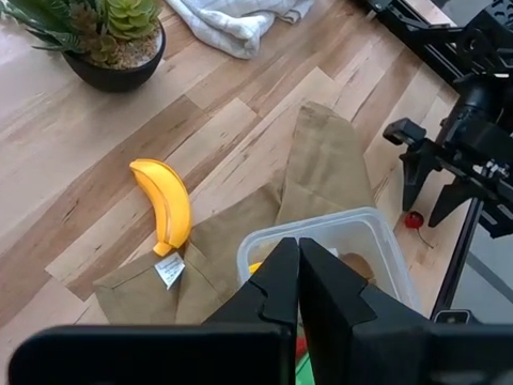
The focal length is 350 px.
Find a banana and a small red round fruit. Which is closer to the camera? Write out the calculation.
Banana: at (158, 181), depth ≈ 32.9 cm
Small red round fruit: at (413, 218), depth ≈ 46.3 cm
Depths: 32.9 < 46.3
Closer to the camera: banana
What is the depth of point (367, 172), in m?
0.467
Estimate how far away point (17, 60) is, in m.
0.349
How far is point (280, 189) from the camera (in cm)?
41.4
